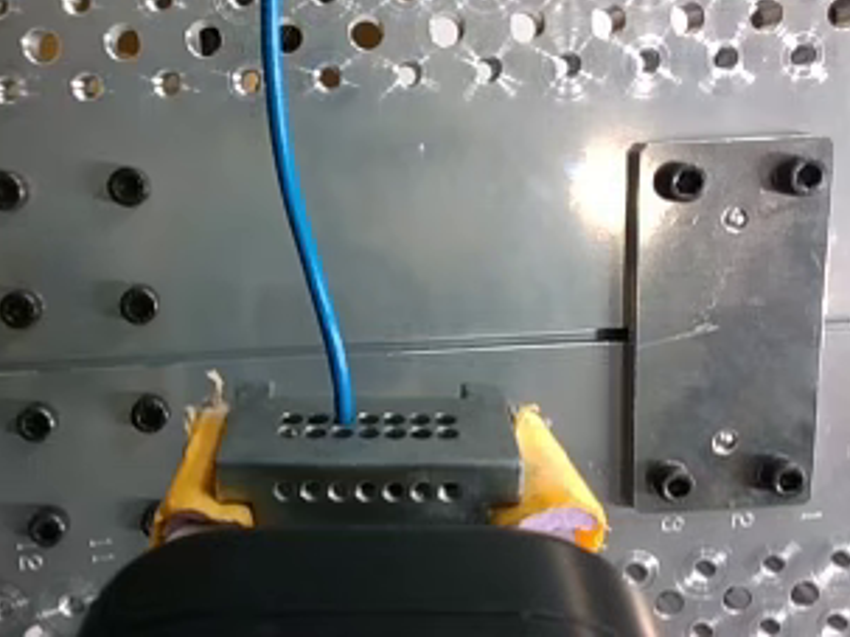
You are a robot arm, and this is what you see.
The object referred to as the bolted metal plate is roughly 10 centimeters long.
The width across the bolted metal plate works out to 5 centimeters.
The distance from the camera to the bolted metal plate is 22 centimeters.
